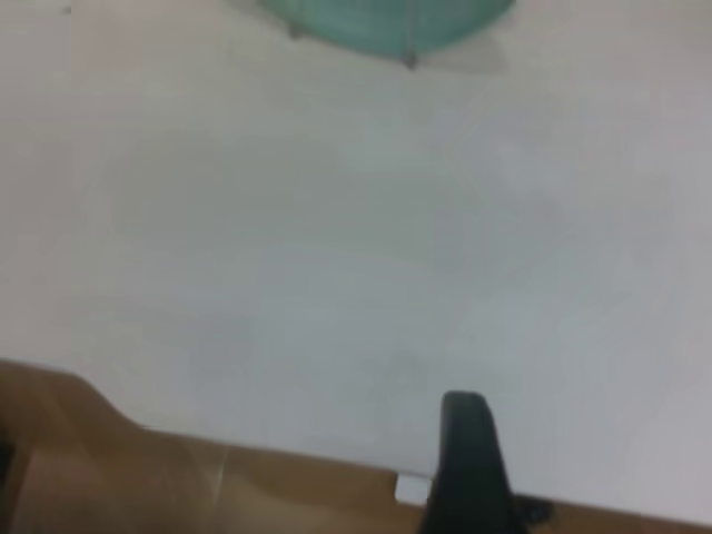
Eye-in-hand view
What distance separates the spot at [112, 228] from the camera (m)? No need to be exact. Just the number.
Answer: 0.43
At what distance from the camera does the spot at [214, 94] appear (m)? No need to be exact. Just the number.
Answer: 0.46
Let me know the depth of the spot at [104, 117]. (in m) No need to be exact. Just the number.
Answer: 0.45
Guess how far the spot at [694, 213] is from the lens. (in m) No need to be exact. Just the number.
Answer: 0.46
